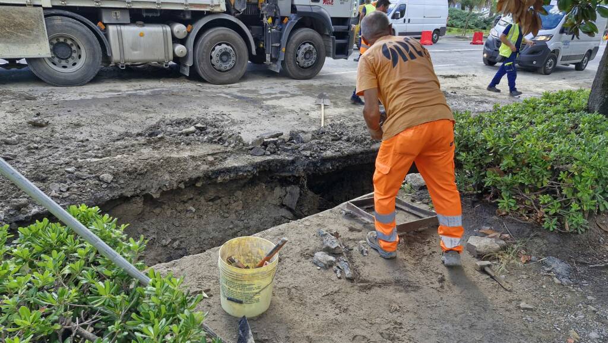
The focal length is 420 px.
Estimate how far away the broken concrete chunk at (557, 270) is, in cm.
328.9
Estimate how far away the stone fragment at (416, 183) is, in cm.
460.5
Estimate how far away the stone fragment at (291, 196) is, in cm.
507.0
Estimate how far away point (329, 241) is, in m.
3.361
